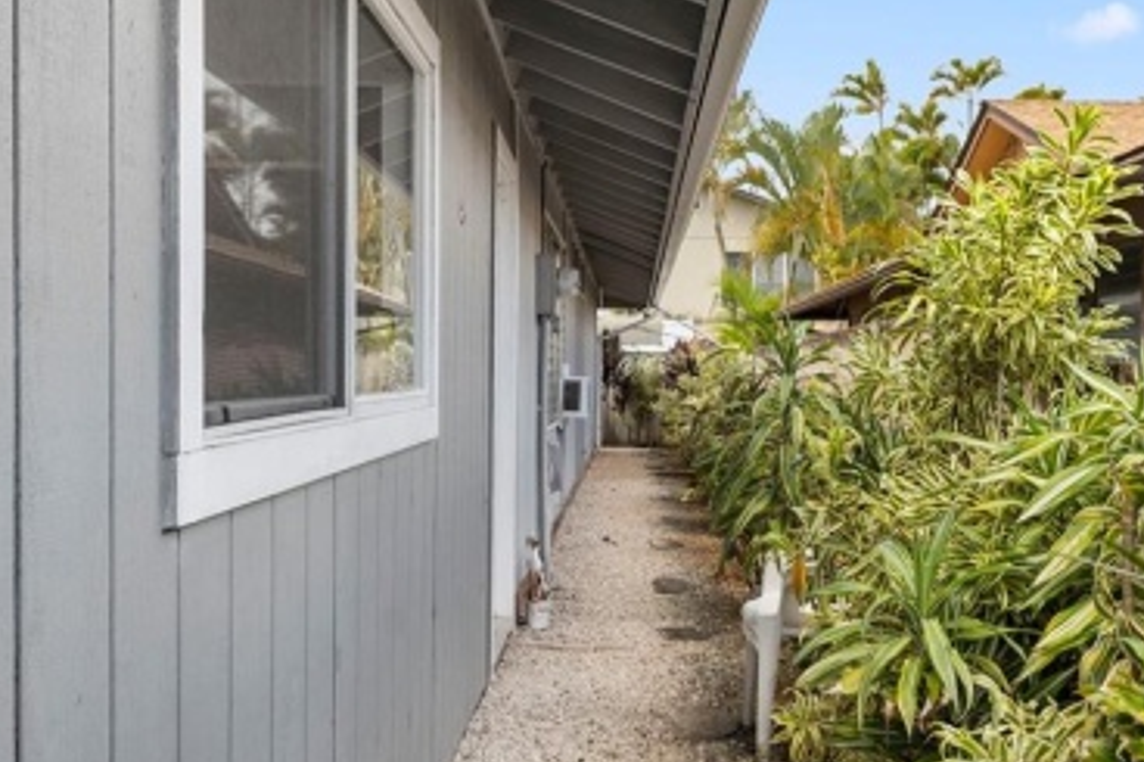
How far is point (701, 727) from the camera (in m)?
4.80
